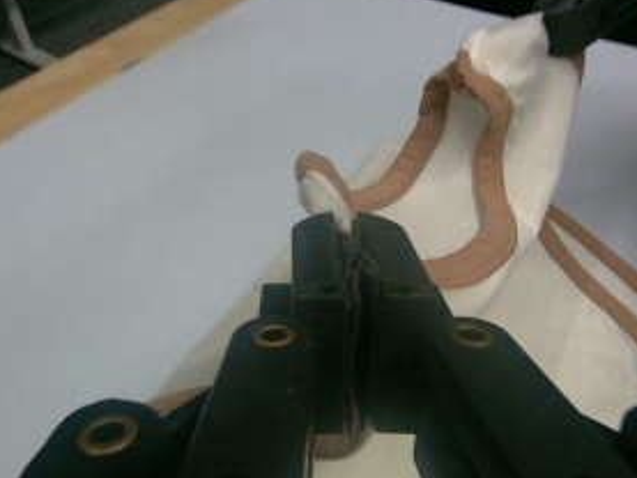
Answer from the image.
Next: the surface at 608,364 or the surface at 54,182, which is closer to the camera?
The surface at 608,364.
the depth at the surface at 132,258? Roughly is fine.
About 28 cm.
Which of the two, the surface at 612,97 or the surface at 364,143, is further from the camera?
The surface at 612,97.
